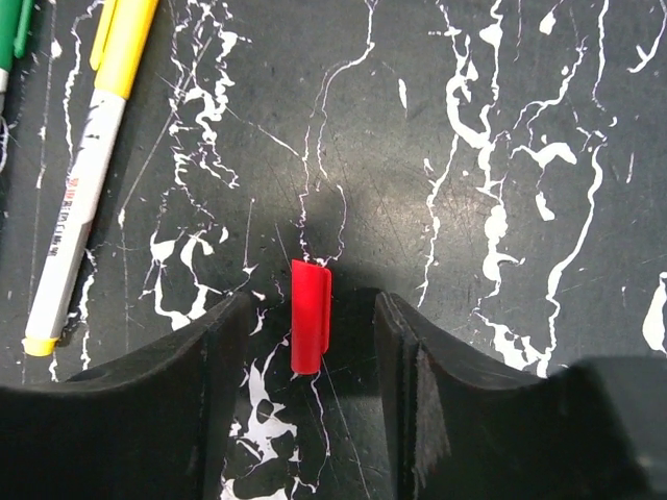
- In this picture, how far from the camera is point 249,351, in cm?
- 15.9 centimeters
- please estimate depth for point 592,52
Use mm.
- 151 millimeters
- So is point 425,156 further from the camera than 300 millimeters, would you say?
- no
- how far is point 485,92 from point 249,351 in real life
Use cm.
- 13.3 centimeters
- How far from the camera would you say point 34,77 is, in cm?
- 15.0 centimeters
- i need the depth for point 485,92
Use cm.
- 15.2 centimeters
